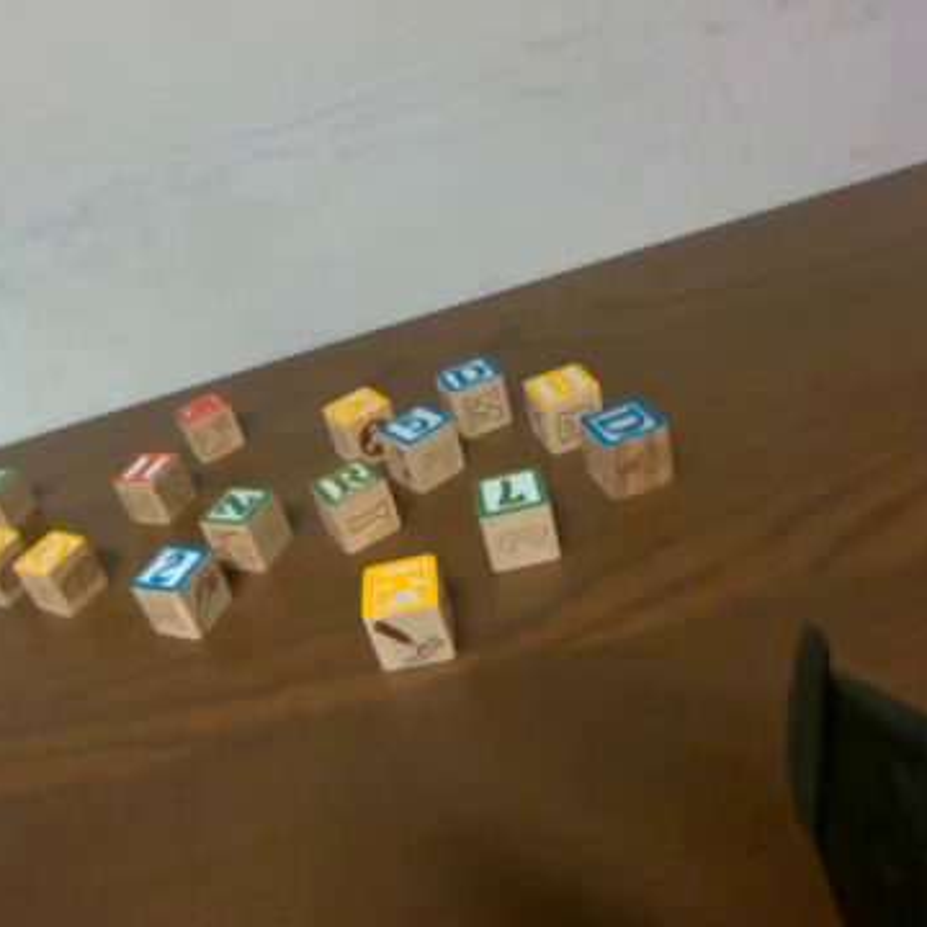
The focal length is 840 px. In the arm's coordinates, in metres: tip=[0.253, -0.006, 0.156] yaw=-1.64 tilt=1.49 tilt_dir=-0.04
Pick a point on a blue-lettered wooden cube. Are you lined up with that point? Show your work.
Blue-lettered wooden cube: pixel (627, 428)
Where the gripper would land if it went straight down: below the image
Gap right in the image ≈ 0.091 m
Gap up in the image ≈ 0.266 m
Image right, in the arm's axes = (cos(yaw), sin(yaw)) = (cos(-1.64), sin(-1.64)) = (-0.069, -0.998)
Image up, in the arm's axes = (-sin(yaw), cos(yaw)) = (0.998, -0.069)
Move = gap right × image right + gap up × image up = 0.091 × (-0.069, -0.998) + 0.266 × (0.998, -0.069) = (0.259, -0.109) m
Target = tip + move = (0.253, -0.006) + (0.259, -0.109) = (0.512, -0.115) m
Length of the move = √(0.259² + (-0.109)²) = 0.281 m
Lined up (within 0.02 m)? 0.281 ≥ 0.02, so no
